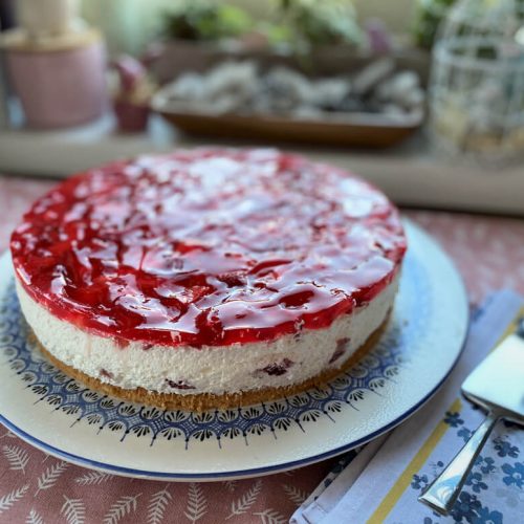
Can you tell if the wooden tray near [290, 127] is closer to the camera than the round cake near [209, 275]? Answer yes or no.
no
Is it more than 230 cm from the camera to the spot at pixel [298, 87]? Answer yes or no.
no
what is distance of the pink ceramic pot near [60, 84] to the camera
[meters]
1.105
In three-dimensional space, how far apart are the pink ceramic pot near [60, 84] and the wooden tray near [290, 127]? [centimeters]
26.9
